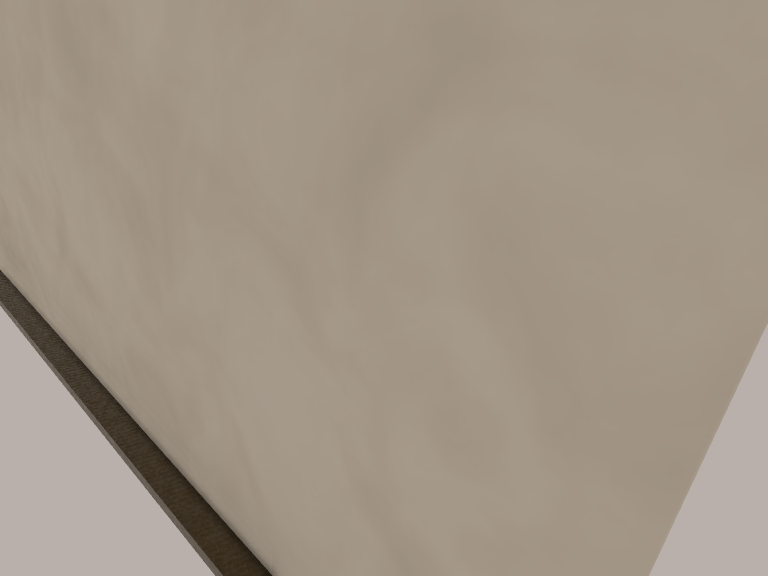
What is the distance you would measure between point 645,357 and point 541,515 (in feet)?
1.010

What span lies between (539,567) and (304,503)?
632 millimetres

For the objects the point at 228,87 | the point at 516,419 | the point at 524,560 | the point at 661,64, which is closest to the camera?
the point at 661,64

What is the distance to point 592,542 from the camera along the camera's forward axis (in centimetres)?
71.5

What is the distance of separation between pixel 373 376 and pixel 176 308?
0.758 metres

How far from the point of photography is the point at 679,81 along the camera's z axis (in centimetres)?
49.8

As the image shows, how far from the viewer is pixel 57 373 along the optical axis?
2268 millimetres

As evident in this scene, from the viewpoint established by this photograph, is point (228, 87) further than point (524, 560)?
Yes

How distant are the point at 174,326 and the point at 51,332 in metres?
1.400

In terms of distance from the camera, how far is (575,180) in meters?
0.592

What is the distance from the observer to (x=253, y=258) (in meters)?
1.107

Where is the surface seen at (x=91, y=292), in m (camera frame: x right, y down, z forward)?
(-1.069, 0.016, 1.948)

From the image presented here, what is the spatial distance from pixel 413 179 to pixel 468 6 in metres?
0.226

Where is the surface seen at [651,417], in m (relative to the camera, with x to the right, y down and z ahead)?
(0.305, 0.148, 0.609)

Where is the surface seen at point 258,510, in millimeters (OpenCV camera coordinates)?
(-343, 608, 1457)

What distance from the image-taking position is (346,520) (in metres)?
1.146

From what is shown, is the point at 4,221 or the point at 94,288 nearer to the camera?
the point at 94,288

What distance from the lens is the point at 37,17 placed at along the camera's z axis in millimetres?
1557

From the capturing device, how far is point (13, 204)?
7.813ft

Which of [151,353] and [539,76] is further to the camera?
[151,353]

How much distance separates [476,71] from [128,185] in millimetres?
1138

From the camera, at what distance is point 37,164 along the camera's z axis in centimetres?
196.3

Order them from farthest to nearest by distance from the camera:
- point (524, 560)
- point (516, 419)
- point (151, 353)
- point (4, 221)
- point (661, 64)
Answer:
1. point (4, 221)
2. point (151, 353)
3. point (524, 560)
4. point (516, 419)
5. point (661, 64)
